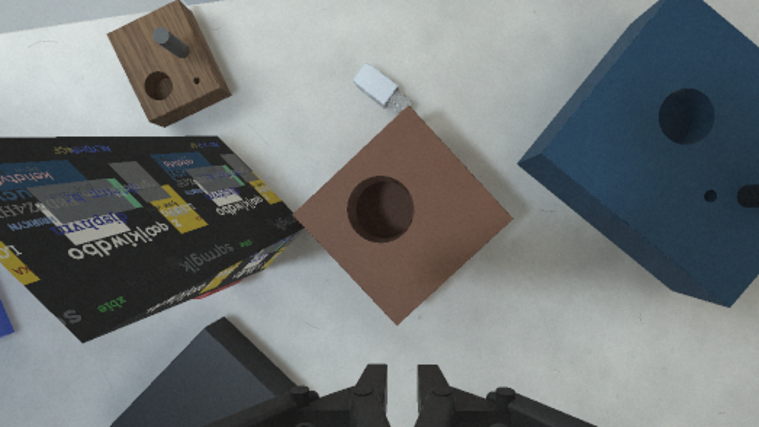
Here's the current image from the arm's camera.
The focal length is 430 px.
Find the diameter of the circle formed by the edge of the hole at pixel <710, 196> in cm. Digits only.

0.8

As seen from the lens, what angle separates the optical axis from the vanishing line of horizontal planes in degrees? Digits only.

87

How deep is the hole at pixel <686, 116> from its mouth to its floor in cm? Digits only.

2.3

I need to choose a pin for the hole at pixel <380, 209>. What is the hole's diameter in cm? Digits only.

4.1

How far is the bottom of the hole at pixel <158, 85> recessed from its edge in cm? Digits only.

1.4

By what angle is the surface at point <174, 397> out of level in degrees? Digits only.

0

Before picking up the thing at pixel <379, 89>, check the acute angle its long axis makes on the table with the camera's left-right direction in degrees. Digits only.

37

